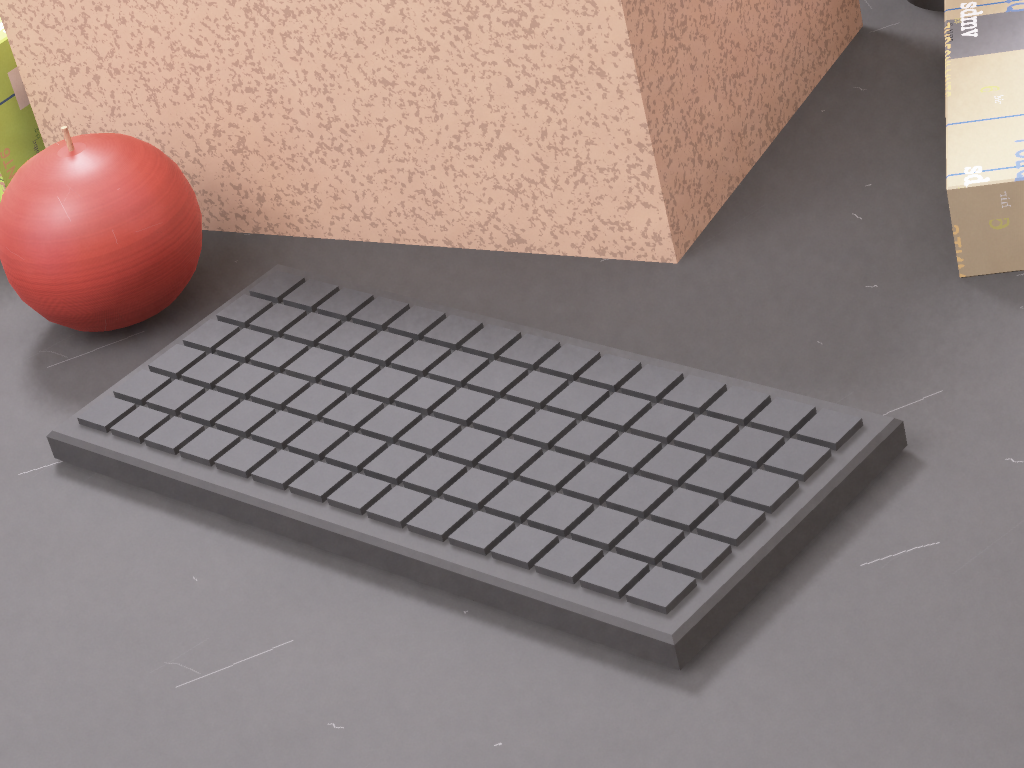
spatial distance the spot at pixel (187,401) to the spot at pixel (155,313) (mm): 91
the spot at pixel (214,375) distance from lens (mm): 1029
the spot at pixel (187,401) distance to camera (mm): 1018
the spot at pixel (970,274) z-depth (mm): 1003
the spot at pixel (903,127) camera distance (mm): 1112
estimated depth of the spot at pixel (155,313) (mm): 1099
